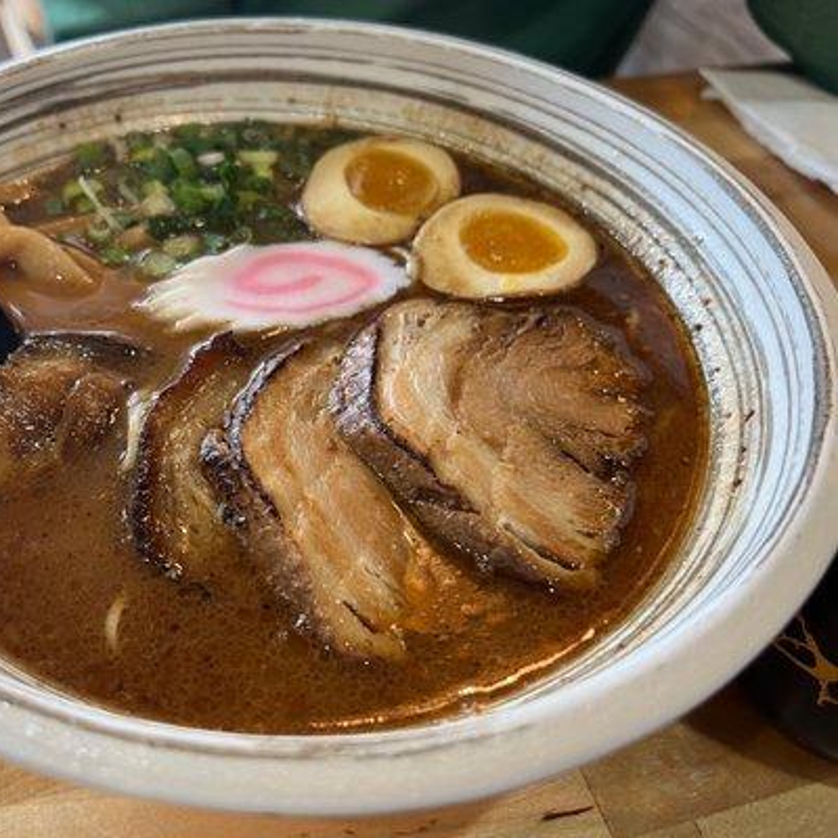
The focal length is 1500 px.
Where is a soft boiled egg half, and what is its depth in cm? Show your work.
Position in the image: (501, 248)
Endpoints: (413, 248), (596, 248)
Span in the image = 596 − 413 = 183 px
Real span ≈ 5.5 cm
Distance = focal length × real span / span in the image = 1500 × 5.5 / 183 = 45.1 cm
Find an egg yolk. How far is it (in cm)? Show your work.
Position in the image: (510, 241)
Endpoints: (459, 233), (564, 252)
Span in the image = √((564 − 459)² + (252 − 233)²) = 107 px
Real span ≈ 3.2 cm
Distance = focal length × real span / span in the image = 1500 × 3.2 / 107 = 44.9 cm
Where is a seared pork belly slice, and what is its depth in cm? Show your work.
Position in the image: (313, 505)
Endpoints: (258, 371), (380, 656)
Span in the image = √((380 − 258)² + (656 − 371)²) = 310 px
Real span ≈ 7.4 cm
Distance = focal length × real span / span in the image = 1500 × 7.4 / 310 = 35.8 cm
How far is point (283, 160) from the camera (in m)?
0.485
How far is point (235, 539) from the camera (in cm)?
35.8
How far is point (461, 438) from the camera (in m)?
0.366
